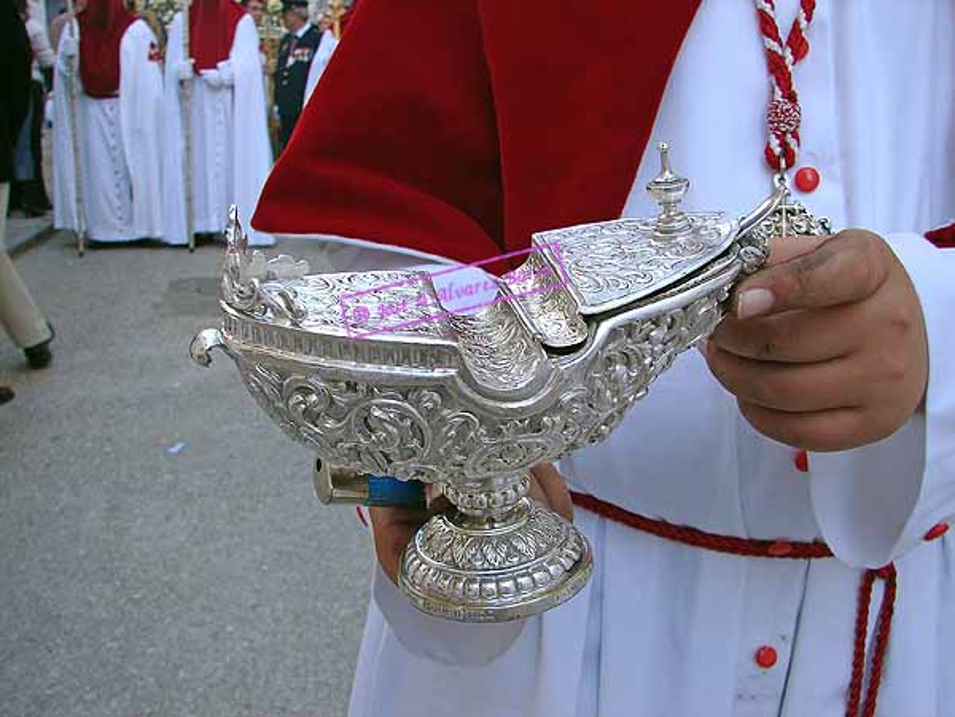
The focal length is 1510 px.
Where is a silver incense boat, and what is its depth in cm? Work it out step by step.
Position in the image: (487, 380)
Edge pixels: (292, 437), (822, 227)
Size in the image = √((822 − 292)² + (437 − 227)²) = 570 px
Real size ≈ 19.5 cm
Distance from the camera = focal length × real size ÷ size in the image = 1510 × 19.5 ÷ 570 = 51.7 cm
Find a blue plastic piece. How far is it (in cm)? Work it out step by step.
Position in the image: (395, 493)
Edge pixels: (368, 489), (424, 496)
Size in the image = √((424 − 368)² + (496 − 489)²) = 56 px
Real size ≈ 2.3 cm
Distance from the camera = focal length × real size ÷ size in the image = 1510 × 2.3 ÷ 56 = 62.0 cm
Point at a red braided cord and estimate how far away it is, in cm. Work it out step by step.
Position in the image: (701, 536)
Edge pixels: (573, 501), (831, 555)
Size in the image = √((831 − 573)² + (555 − 501)²) = 264 px
Real size ≈ 12.0 cm
Distance from the camera = focal length × real size ÷ size in the image = 1510 × 12.0 ÷ 264 = 68.6 cm
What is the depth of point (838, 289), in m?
0.515
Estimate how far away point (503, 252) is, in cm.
71.8
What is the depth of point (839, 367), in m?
0.545
